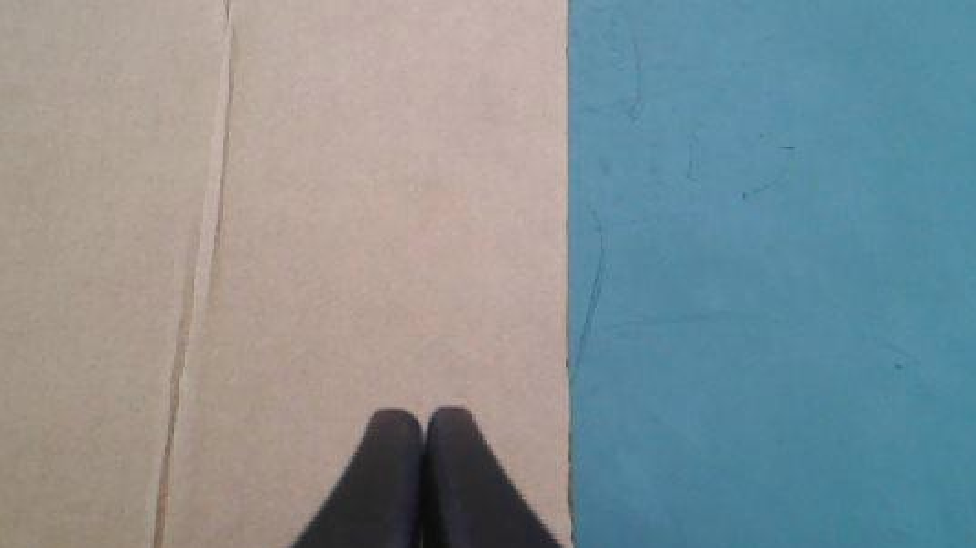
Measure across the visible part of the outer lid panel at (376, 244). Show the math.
True span ≈ 9.5 cm
Edge pixels: (220, 244), (564, 244)
Span in pixels = 564 − 220 = 344 px
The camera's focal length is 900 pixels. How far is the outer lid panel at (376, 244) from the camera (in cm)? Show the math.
Depth = focal length × true span / span in pixels = 900 × 9.5 / 344 = 24.9 cm
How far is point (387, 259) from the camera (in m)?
0.249
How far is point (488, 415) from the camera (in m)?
0.236
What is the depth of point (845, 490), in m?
0.228
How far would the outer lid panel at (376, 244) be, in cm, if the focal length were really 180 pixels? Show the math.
Depth = focal length × true span / span in pixels = 180 × 9.5 / 344 = 5.0 cm
